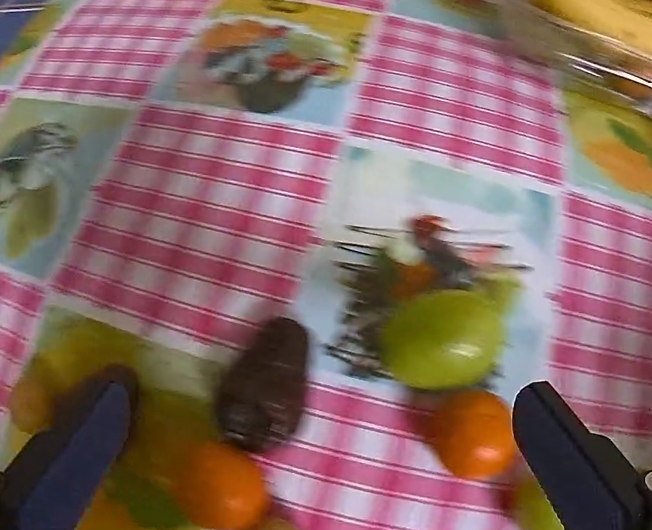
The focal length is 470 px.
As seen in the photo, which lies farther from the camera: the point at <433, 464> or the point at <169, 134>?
The point at <169, 134>.
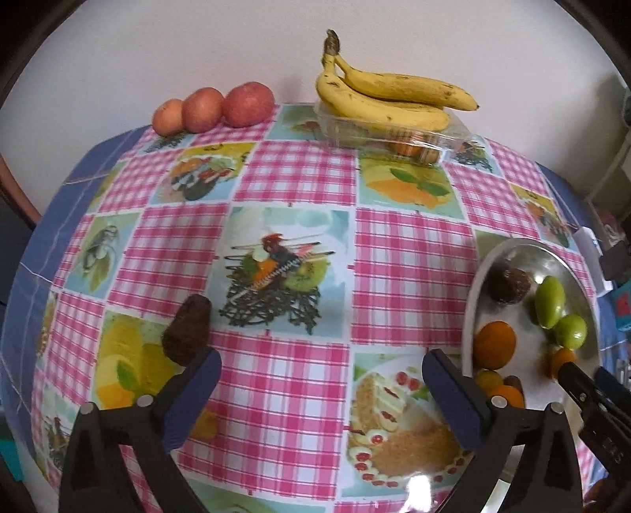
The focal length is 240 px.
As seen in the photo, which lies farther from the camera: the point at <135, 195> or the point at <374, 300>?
The point at <135, 195>.
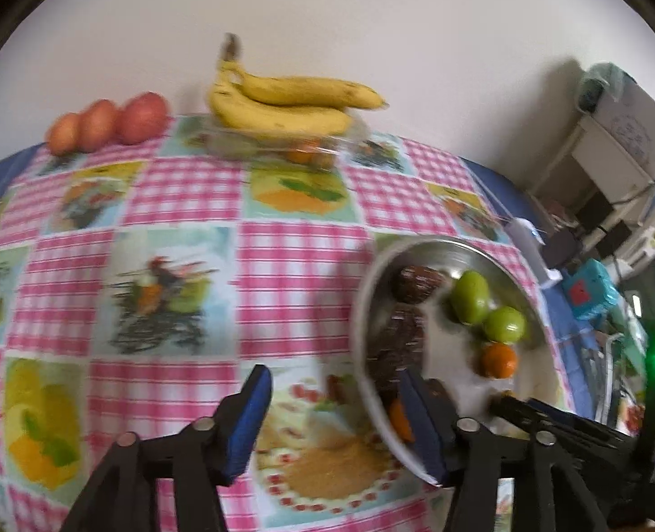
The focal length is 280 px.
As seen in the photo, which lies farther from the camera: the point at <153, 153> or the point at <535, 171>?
The point at <535, 171>.
